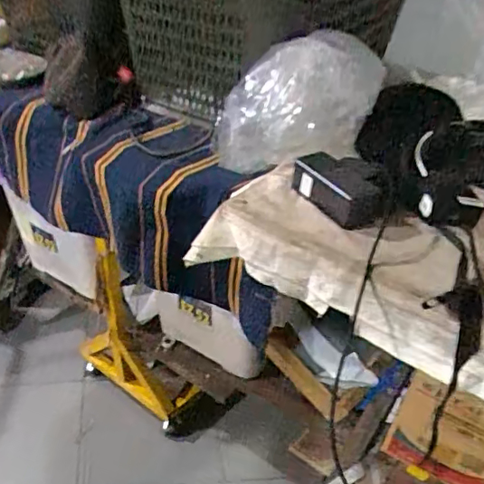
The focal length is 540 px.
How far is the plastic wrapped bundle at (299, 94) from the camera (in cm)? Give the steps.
Edges: (224, 102), (375, 102)
True span ≈ 22.7 cm
Apparent span = 375 − 224 = 151 px
Distance from the camera = focal length × true span ÷ apparent span = 540 × 22.7 ÷ 151 = 81.2 cm
